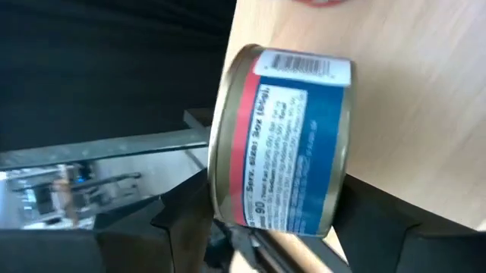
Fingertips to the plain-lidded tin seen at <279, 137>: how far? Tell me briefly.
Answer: 43 mm in a straight line.
